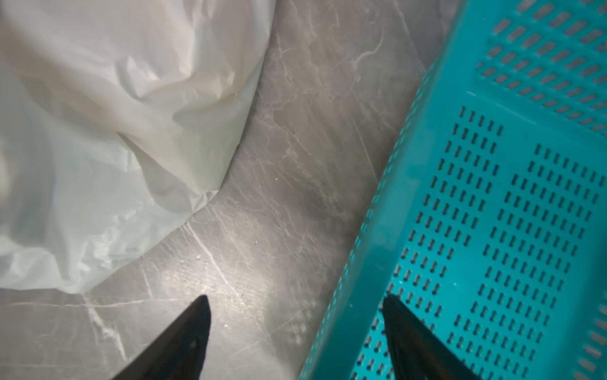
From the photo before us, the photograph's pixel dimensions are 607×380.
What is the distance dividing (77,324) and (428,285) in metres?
0.297

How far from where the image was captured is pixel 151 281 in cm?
17.7

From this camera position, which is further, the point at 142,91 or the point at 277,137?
the point at 277,137

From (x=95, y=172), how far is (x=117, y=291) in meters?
0.113

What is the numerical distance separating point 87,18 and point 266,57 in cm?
11.9

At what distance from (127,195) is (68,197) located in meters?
0.026

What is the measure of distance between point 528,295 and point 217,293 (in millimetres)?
269

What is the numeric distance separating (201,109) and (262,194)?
0.263 ft

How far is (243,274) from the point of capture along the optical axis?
0.587 ft

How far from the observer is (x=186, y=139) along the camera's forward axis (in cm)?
12.0

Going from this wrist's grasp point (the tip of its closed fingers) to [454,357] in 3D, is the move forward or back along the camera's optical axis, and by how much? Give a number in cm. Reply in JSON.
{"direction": "back", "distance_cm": 3.3}

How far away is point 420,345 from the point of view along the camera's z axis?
6.6cm

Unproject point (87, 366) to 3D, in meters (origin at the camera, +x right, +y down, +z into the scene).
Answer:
(-0.175, 0.140, 0.177)

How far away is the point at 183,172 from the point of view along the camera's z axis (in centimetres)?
13.4

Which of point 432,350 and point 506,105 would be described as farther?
point 506,105

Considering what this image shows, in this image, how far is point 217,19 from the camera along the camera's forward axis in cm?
9.8

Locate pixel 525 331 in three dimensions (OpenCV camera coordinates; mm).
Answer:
(198, 118, 185)

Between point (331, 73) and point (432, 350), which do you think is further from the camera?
point (331, 73)

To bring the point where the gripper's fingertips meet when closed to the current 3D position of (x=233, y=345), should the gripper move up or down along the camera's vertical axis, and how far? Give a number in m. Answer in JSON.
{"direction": "down", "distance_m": 0.075}

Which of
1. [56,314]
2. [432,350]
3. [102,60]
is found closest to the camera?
[432,350]

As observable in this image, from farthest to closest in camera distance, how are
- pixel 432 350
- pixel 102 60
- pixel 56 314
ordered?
pixel 56 314
pixel 102 60
pixel 432 350

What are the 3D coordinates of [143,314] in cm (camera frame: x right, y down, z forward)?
(-12.8, 10.0, 17.7)

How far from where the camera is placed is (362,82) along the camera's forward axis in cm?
18.1

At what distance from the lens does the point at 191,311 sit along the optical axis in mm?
78

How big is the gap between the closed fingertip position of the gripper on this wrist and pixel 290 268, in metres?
0.086

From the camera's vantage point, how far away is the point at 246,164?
0.178 meters

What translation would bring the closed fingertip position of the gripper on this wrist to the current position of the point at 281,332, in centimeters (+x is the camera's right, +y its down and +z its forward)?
(-1.4, 6.4, 8.5)
